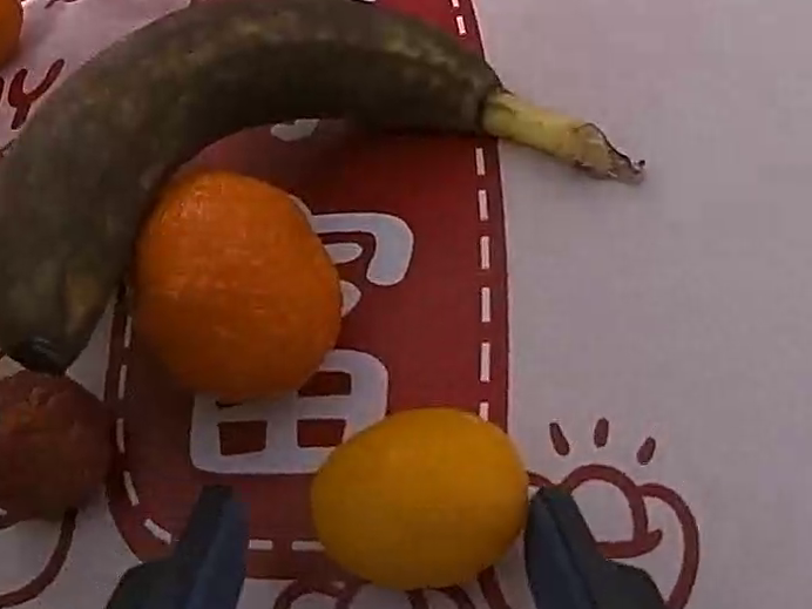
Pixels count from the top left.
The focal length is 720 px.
**Width of the small yellow-orange citrus greater than 20 millimetres?**
yes

**What distance is the small yellow-orange citrus from the camera at in millimetres? No need to be exact.**
approximately 111 millimetres

**Compute the depth of the blackened banana in camera coordinates. [millimetres] No need to be exact.**
approximately 139 millimetres

**Could you tell me how far apart the small yellow-orange citrus at pixel (419, 496) and the brown fruit at pixel (35, 444) really are in millimetres? No need to be exact.**
approximately 78 millimetres

